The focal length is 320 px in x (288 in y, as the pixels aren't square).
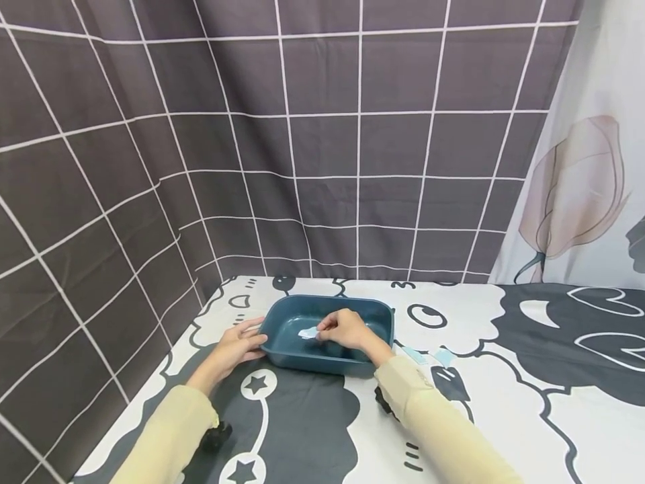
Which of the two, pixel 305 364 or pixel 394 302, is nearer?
pixel 305 364

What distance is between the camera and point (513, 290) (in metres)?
0.700

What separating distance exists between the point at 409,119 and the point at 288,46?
0.783 ft

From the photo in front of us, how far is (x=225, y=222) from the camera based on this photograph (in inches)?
29.19

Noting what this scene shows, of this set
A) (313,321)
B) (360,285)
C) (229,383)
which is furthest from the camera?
(360,285)

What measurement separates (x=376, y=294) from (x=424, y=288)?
112 mm

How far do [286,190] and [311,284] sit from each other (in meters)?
0.272

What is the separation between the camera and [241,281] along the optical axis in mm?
822

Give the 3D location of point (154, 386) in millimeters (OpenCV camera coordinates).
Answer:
(-296, 282, 560)

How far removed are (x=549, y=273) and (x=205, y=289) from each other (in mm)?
783

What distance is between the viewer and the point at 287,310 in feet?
2.194

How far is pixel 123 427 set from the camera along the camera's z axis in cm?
49.4

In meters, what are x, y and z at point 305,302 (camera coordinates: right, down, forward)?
(-0.036, 0.145, 0.684)

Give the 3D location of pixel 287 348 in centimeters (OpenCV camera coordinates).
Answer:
(-6.5, 22.2, 59.3)

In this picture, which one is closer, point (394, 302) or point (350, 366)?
point (350, 366)

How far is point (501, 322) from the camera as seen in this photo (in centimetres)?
62.1

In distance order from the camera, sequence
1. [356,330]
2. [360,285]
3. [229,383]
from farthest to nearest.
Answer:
[360,285] → [229,383] → [356,330]

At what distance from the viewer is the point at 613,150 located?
19.82 inches

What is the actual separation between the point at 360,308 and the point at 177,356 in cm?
37.0

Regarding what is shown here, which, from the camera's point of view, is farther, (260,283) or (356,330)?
(260,283)

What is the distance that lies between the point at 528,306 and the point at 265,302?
22.30 inches

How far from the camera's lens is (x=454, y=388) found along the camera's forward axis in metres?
0.505

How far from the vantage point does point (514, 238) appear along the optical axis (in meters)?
0.652
